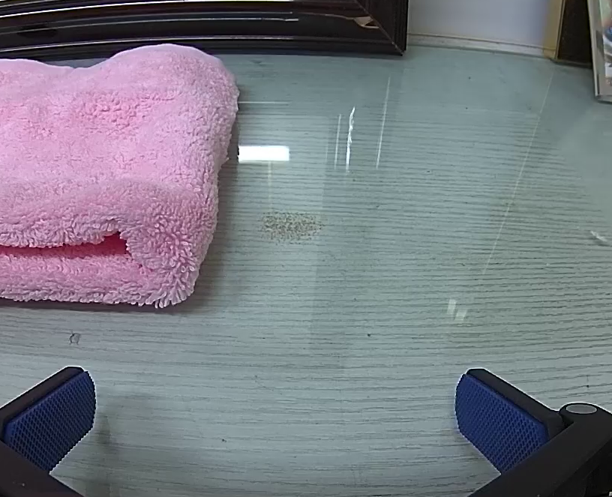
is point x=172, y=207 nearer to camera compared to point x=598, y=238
yes

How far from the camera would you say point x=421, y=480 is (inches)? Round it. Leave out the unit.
6

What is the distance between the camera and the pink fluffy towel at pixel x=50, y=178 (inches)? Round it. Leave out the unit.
8

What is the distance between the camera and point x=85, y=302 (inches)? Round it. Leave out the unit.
7

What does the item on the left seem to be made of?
Soft, fluffy fabric

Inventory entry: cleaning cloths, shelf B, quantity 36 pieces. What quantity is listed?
36 pieces

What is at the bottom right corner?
It is a black gripper finger with a blue textured pad.

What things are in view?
A folded pink towel, a patch of brown specks on a pale wood-grain surface, dark glossy frame-like edging at the back, and two blue-padded gripper fingers.

